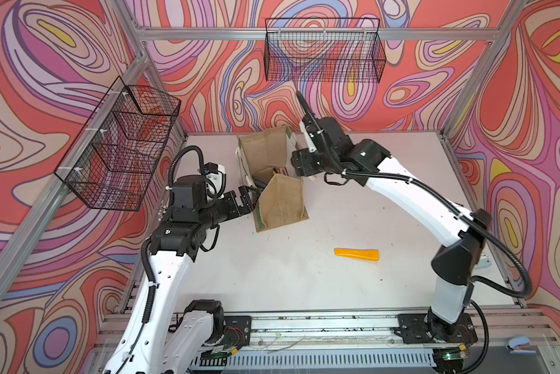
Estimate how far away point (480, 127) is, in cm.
103.0
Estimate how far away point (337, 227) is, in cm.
94.5
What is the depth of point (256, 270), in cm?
87.3
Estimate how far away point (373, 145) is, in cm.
54.2
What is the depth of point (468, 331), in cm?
74.3
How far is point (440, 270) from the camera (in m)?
0.51
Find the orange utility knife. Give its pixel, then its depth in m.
(361, 254), 0.881 m
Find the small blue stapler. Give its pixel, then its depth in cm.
(522, 343), 72.0 cm
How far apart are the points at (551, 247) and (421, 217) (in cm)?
53.9
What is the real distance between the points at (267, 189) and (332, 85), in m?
0.54
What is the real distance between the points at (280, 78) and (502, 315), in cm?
103.8
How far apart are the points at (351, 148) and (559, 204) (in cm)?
59.8
